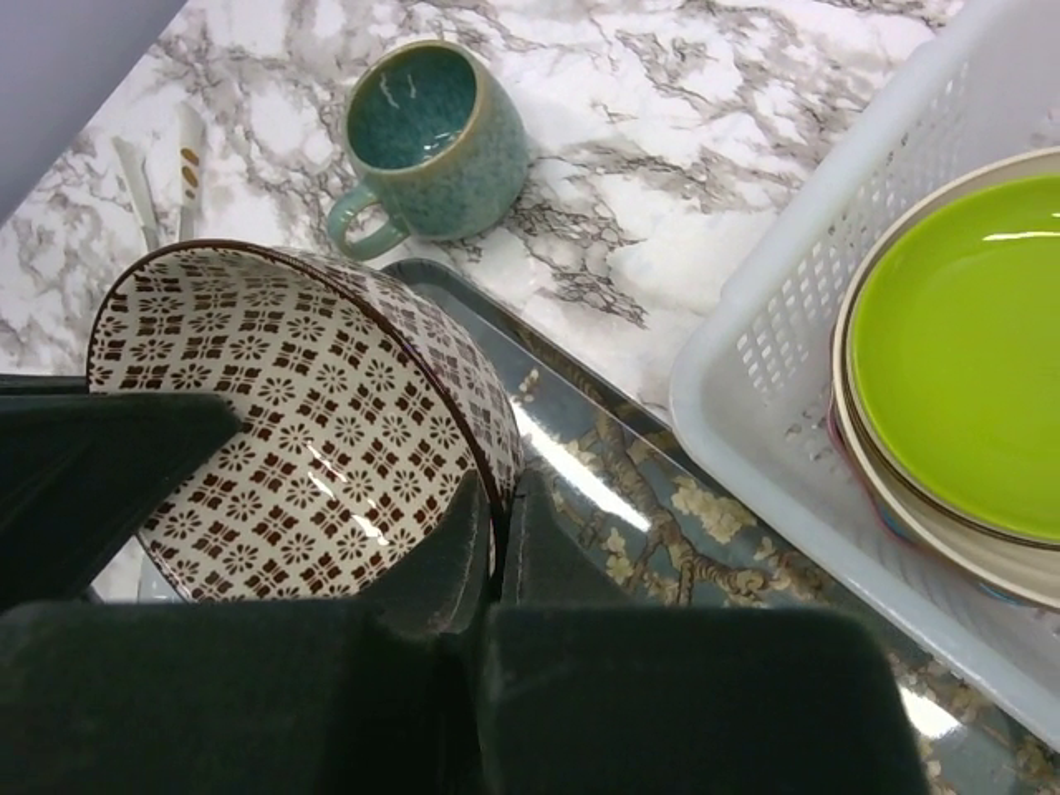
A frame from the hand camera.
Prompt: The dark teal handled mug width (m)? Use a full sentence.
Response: Edge to edge, the dark teal handled mug spans 0.104 m.

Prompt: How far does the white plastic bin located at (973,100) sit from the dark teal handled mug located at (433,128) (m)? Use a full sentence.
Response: The actual distance between the dark teal handled mug located at (433,128) and the white plastic bin located at (973,100) is close to 0.312 m.

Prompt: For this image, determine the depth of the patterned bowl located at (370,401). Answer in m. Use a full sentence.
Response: The distance from the camera to the patterned bowl located at (370,401) is 0.187 m.

